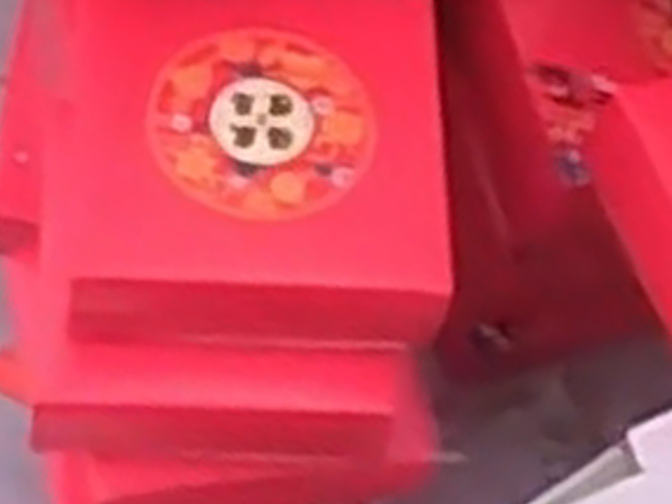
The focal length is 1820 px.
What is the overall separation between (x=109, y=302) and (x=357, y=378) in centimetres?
9.4

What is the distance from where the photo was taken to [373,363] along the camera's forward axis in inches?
25.60

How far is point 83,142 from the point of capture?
663 mm

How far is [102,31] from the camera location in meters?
0.67

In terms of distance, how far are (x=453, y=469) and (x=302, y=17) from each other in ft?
0.89

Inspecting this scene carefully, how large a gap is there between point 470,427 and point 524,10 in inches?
8.90

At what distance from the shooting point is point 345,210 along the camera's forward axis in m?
0.65

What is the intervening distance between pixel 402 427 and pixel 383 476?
21mm

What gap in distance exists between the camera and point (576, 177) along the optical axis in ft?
2.31

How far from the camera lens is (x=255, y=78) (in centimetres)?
64.9

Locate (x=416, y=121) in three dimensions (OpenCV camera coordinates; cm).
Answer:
(2.8, -4.6, 65.1)

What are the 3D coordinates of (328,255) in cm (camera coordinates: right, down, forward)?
(-0.3, 0.1, 64.5)

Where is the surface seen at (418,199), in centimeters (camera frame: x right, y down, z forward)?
(2.9, -1.9, 64.2)

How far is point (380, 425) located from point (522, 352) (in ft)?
0.64

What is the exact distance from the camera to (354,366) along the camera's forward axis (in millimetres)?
650

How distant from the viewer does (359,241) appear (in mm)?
643

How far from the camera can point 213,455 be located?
0.66m
